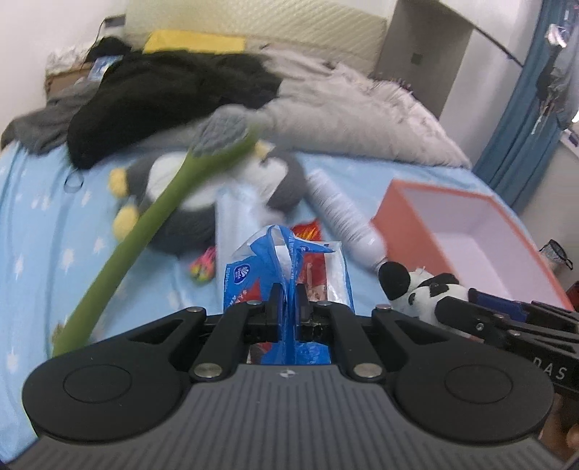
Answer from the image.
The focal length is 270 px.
Q: Need the closer of the blue tissue pack near (286, 274) and the green brush near (145, 223) to the camera.
1) the green brush
2) the blue tissue pack
A: 2
Q: Tell me the distance from the camera to the spot at (137, 72).
1) 46.5 cm
2) 99.3 cm
A: 1
Q: Depth to the spot at (161, 18), please.
1) 236.5 cm
2) 120.4 cm
3) 168.8 cm
4) 331.5 cm
A: 2
